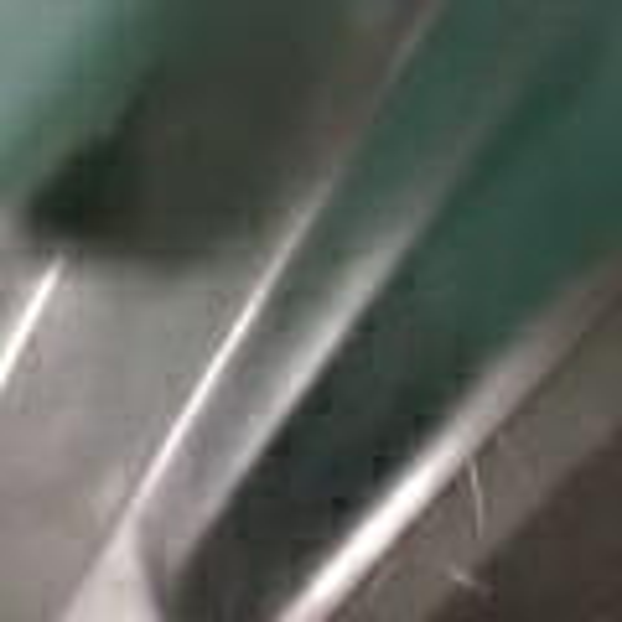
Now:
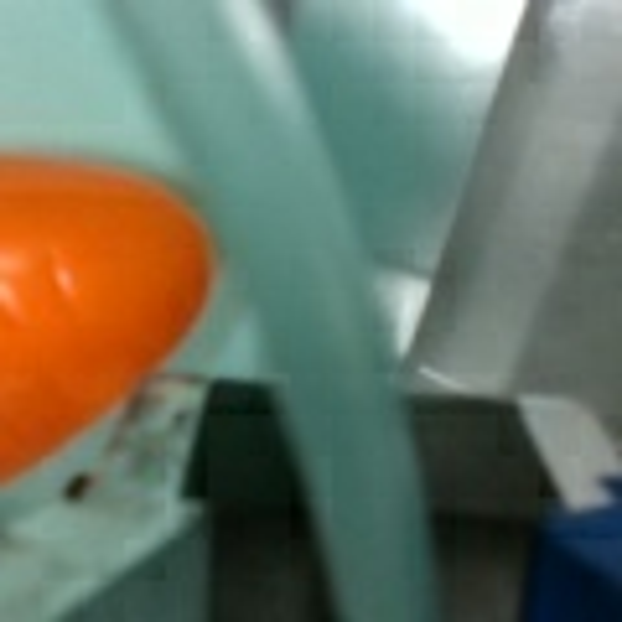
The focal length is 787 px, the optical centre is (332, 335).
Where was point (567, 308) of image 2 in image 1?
out of view
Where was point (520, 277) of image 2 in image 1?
out of view
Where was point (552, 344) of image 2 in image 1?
out of view
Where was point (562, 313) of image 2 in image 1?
out of view
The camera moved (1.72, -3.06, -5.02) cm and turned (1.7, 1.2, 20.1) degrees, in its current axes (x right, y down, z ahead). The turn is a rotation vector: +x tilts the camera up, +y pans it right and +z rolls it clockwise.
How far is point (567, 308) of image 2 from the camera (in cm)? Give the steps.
In image 1: out of view, so can't triangulate
Estimated depth ≈ 17.3 cm
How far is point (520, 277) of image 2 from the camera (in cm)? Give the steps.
In image 1: out of view, so can't triangulate
Estimated depth ≈ 17.3 cm
